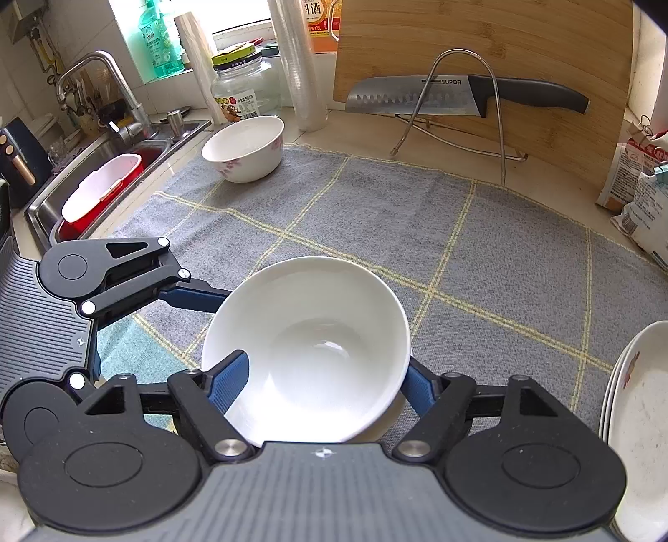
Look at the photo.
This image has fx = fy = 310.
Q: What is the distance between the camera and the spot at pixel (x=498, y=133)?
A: 258 millimetres
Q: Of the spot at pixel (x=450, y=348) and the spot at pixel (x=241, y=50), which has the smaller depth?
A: the spot at pixel (x=450, y=348)
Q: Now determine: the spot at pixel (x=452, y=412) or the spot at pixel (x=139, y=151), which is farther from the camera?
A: the spot at pixel (x=139, y=151)
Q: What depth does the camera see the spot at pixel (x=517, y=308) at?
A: 222 millimetres
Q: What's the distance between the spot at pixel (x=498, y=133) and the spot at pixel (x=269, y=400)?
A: 322 millimetres
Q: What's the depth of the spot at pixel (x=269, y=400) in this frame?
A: 157 millimetres
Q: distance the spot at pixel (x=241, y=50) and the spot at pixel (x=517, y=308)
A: 498 millimetres
